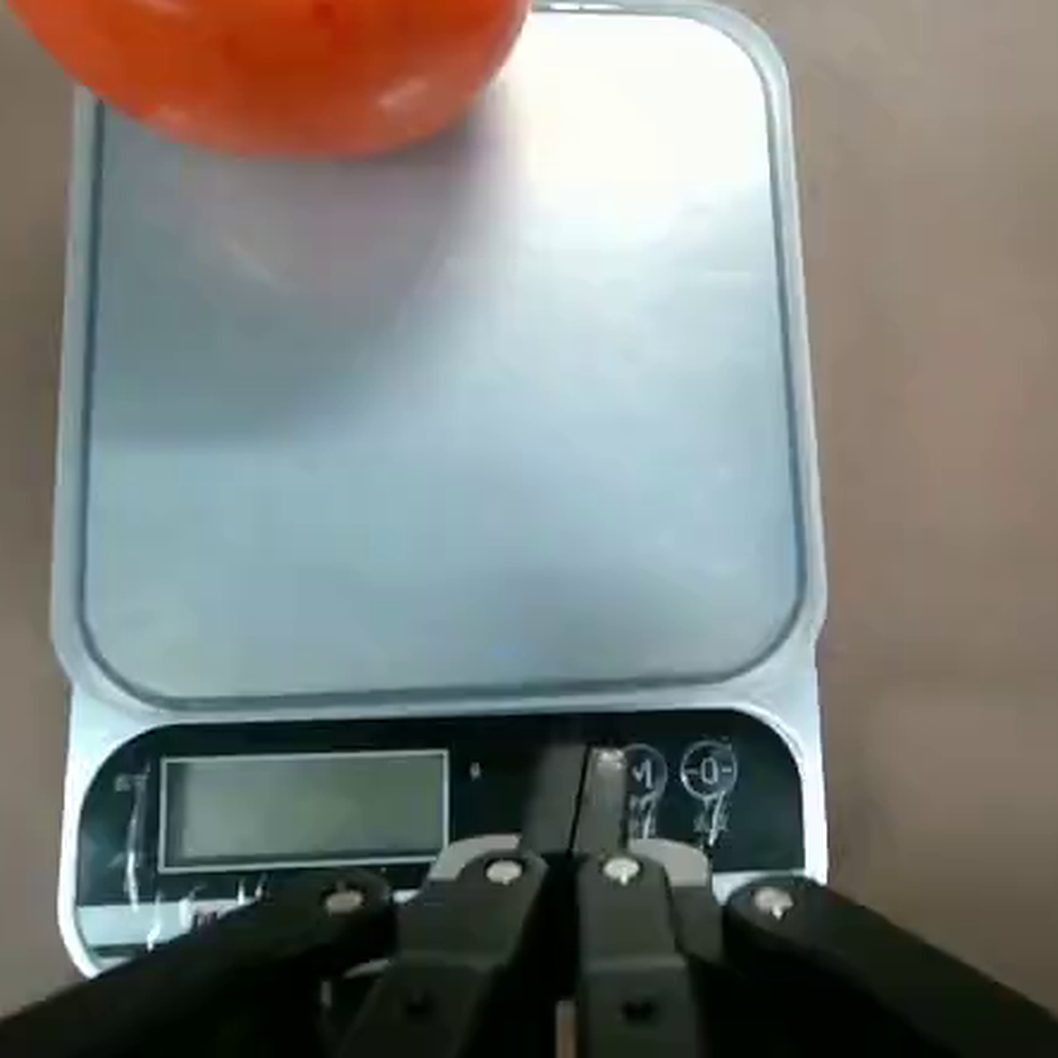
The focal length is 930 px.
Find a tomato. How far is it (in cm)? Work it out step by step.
Location: (253, 20)
Endpoints: (32, 35), (518, 35)
Span in the image = 518 - 32 = 486 px
Real span ≈ 7.2 cm
Depth = focal length * real span / span in the image = 930 * 7.2 / 486 = 13.8 cm
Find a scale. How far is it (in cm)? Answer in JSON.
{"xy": [437, 389], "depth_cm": 17.7}
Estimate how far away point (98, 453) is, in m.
0.168
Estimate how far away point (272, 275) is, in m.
0.176
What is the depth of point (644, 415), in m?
0.180
